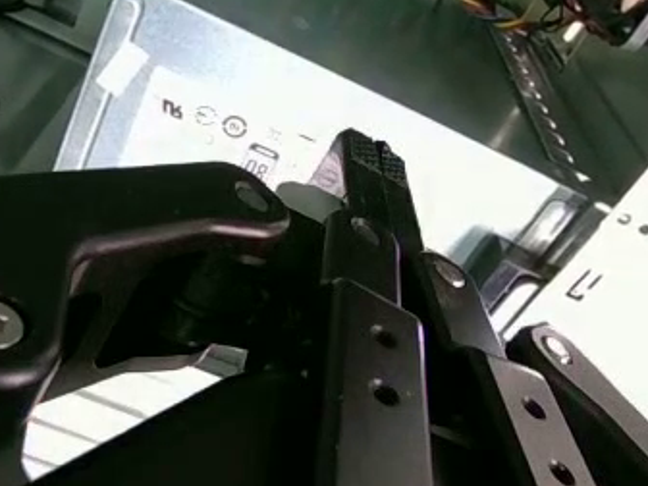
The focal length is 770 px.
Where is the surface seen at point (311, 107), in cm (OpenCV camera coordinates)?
(-0.3, -3.6, 20.2)

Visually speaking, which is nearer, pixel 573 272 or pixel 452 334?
pixel 452 334

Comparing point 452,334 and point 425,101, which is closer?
point 452,334

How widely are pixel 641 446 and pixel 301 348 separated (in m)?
0.05

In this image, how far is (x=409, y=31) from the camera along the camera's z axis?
0.846 feet

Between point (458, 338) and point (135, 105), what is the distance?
127 mm

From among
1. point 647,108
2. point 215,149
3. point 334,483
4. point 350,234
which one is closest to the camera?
point 334,483

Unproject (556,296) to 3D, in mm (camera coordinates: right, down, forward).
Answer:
(66, 15, 217)

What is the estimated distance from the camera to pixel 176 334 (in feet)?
0.35

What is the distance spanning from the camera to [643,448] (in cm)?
10.3

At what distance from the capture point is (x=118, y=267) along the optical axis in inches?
3.66

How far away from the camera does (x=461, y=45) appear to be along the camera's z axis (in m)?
0.28

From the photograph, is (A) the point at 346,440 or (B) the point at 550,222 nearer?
(A) the point at 346,440

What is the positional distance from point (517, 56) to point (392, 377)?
240 millimetres

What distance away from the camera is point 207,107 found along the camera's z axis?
0.20 meters

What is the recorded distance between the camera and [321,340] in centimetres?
9.4

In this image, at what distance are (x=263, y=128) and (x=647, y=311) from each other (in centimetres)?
31.9

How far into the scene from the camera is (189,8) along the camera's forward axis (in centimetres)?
18.8

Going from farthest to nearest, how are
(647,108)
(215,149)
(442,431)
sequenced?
(647,108), (215,149), (442,431)

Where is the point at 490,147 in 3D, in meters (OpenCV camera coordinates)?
(0.045, -0.026, 0.208)

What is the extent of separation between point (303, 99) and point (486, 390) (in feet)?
0.40

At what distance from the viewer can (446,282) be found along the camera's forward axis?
0.403 feet
